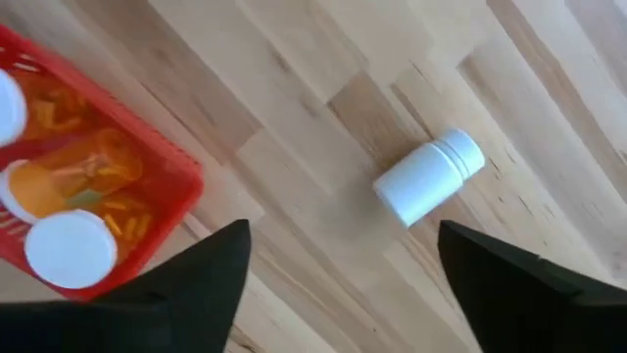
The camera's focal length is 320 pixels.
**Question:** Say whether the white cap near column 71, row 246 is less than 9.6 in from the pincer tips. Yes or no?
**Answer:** yes

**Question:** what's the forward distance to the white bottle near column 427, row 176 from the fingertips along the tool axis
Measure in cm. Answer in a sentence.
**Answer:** Along where the gripper points, the separation between its tips and the white bottle near column 427, row 176 is 10 cm.

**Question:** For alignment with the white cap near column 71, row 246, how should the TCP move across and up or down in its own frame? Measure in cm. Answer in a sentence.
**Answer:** Aligning the claw with the white cap near column 71, row 246 in the gripper's frame takes 15 cm left and 4 cm down.

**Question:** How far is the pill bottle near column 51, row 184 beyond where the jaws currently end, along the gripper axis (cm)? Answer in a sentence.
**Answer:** The pill bottle near column 51, row 184 lies ahead of the gripper tips, along the gripper axis, by 9 cm.

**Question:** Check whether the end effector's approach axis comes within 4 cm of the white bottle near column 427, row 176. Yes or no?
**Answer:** no

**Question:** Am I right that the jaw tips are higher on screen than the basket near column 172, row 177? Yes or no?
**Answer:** No.

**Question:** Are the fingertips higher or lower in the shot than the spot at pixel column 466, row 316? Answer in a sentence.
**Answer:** In the shot, the fingertips appear higher than the spot at pixel column 466, row 316.

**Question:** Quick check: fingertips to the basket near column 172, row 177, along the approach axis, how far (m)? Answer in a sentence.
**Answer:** For the fingertips to be even with the basket near column 172, row 177, the arm must advance 0.13 m.

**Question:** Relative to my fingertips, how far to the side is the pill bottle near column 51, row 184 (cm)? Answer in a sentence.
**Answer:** The lateral shift required before the jaws line up with the pill bottle near column 51, row 184 is 18 cm left.

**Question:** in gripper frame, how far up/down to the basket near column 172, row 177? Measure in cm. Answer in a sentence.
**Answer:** For the arm to point straight at the basket near column 172, row 177, its up/down shift in the end effector's frame is 3 cm down.

